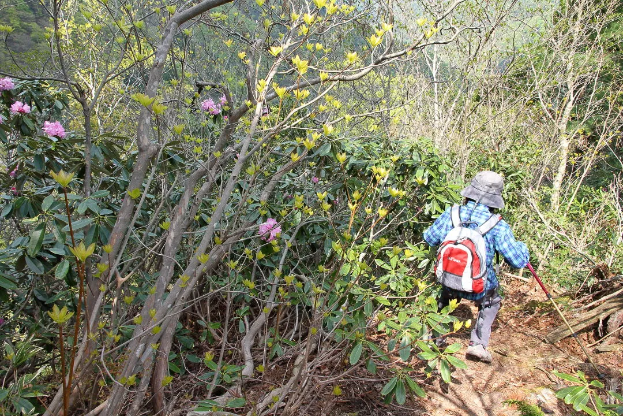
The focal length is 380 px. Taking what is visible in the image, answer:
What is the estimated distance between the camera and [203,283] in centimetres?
283

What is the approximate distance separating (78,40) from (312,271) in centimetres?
1473

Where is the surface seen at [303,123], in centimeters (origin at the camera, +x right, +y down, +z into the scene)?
(-8, -82, 372)

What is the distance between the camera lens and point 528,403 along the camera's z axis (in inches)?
92.4

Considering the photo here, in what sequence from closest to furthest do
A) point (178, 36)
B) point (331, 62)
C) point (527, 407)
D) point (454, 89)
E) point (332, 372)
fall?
point (527, 407) < point (332, 372) < point (331, 62) < point (178, 36) < point (454, 89)

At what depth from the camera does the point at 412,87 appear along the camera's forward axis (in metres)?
7.27

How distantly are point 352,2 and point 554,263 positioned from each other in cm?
373

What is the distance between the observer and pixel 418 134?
25.7ft

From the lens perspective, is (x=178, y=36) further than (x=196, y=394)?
Yes

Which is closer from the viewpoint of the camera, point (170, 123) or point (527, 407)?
point (527, 407)

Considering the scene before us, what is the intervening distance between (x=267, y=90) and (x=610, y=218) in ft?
15.6

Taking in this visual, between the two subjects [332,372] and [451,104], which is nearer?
[332,372]

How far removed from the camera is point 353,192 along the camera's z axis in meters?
2.92

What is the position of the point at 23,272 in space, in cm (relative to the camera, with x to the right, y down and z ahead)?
(-182, 41, 242)

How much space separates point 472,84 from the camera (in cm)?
612

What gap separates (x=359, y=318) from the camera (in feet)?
7.48

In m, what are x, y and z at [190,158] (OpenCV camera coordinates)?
(-0.73, -0.30, 2.31)

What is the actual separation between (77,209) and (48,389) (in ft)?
3.24

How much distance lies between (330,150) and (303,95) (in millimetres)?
1318

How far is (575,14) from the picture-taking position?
675 cm

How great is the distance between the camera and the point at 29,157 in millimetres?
2609

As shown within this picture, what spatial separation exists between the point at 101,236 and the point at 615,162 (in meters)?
13.4

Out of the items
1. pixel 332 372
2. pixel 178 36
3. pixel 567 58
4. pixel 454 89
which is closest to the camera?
pixel 332 372
